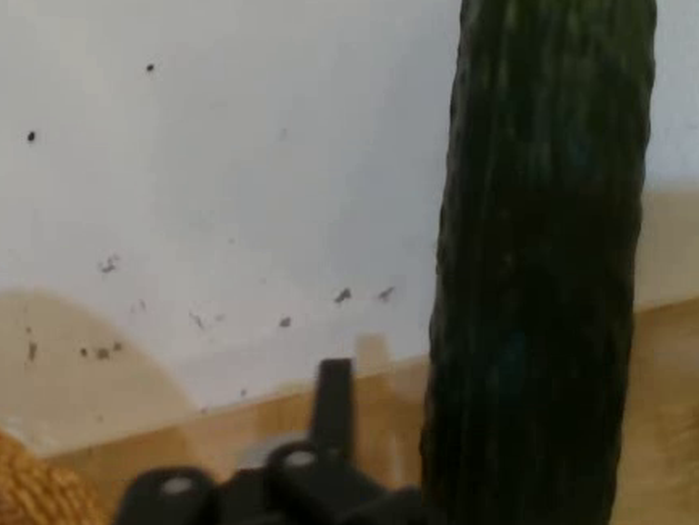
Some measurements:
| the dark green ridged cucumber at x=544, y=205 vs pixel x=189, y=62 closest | the dark green ridged cucumber at x=544, y=205 |
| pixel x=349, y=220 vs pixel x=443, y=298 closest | pixel x=443, y=298 |
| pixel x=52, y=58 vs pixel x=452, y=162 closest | pixel x=452, y=162 |
